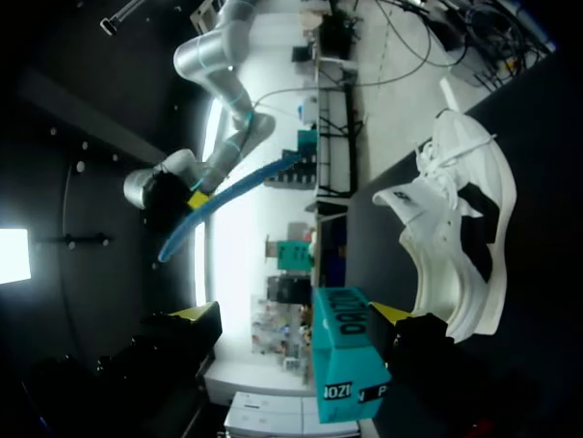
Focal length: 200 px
Seen from the camera, of point (245, 274) and the shoe at (459, 253) the further one is point (245, 274).
The z-distance from the camera to point (296, 168) is two hundred eighty-four centimetres.
The depth of point (268, 73) is three hundred thirty centimetres.
A string stretched from point (129, 255) to the shoe at (459, 253) would measure three hundred eight centimetres.
